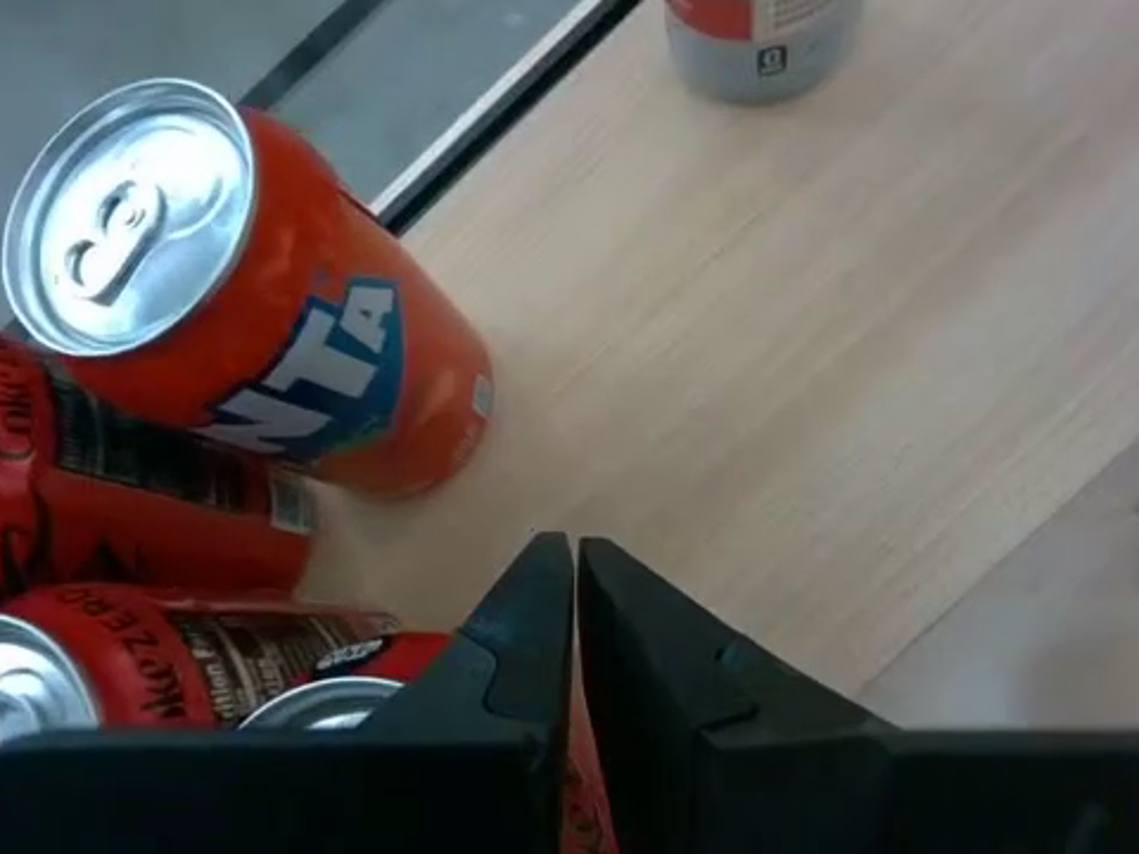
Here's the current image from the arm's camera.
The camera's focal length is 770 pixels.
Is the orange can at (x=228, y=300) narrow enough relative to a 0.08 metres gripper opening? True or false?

true

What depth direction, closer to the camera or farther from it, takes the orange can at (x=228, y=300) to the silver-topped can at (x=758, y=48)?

farther

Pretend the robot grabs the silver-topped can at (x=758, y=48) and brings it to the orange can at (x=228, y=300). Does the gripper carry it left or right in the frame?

left

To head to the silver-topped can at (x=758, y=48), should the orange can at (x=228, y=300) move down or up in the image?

up

